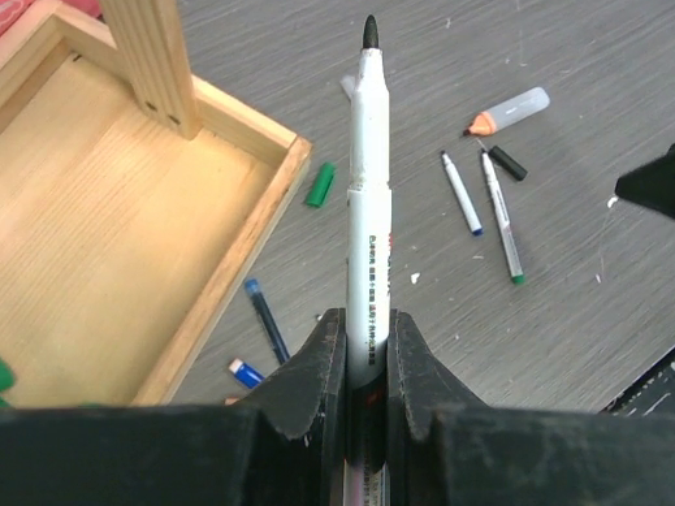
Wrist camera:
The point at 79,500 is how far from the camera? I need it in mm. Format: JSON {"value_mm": 31}
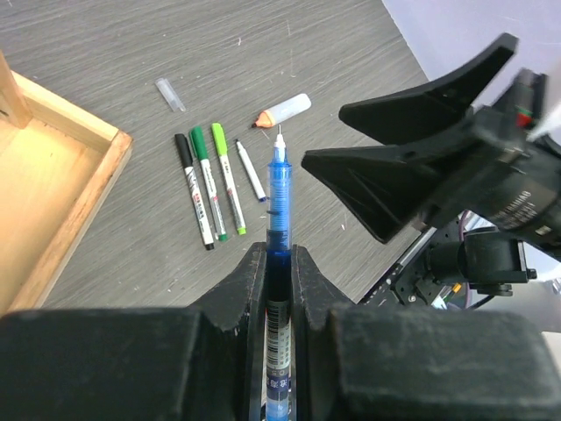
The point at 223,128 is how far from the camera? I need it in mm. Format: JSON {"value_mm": 440}
